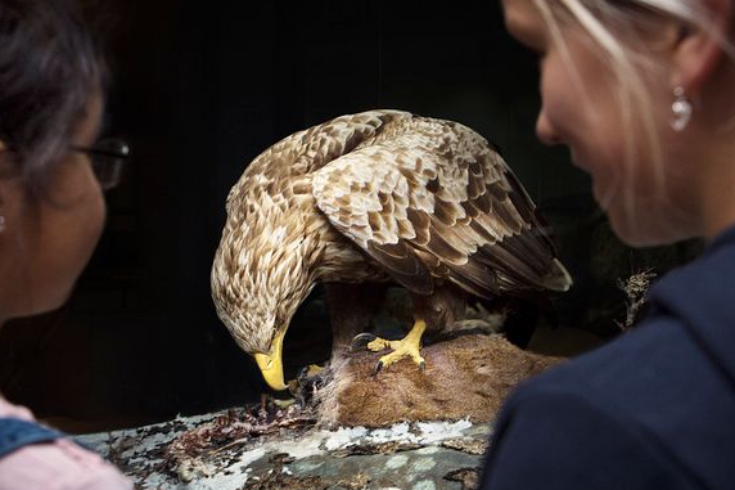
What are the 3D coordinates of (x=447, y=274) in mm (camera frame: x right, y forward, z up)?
(206, 1976, -76)

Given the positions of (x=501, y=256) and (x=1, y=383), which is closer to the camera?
(x=1, y=383)

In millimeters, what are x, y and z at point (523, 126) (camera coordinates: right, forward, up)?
(363, 1794, 275)

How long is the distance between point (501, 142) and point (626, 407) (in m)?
1.44

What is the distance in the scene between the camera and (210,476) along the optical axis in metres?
1.76

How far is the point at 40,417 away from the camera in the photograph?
159 centimetres

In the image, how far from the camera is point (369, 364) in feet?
6.61

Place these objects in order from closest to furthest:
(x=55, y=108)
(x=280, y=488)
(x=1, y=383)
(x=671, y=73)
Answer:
(x=671, y=73), (x=55, y=108), (x=1, y=383), (x=280, y=488)

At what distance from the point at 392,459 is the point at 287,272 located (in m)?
0.51

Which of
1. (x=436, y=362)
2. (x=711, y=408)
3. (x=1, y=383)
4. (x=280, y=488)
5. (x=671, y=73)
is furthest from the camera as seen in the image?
(x=436, y=362)

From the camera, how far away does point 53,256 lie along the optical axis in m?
0.68

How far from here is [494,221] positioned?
2048 millimetres

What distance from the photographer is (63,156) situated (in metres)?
0.65

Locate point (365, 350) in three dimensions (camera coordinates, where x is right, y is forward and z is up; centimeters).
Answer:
(0, 204, -28)

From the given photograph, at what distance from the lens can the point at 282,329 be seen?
1.89 metres

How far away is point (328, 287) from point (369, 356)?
21cm

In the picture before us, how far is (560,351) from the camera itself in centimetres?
197

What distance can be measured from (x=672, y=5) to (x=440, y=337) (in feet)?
5.43

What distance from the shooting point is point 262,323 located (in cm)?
183

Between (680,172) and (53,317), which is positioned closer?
(680,172)

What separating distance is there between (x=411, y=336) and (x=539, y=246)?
0.40 m

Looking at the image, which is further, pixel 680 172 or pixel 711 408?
pixel 680 172

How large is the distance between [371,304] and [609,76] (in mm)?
1532
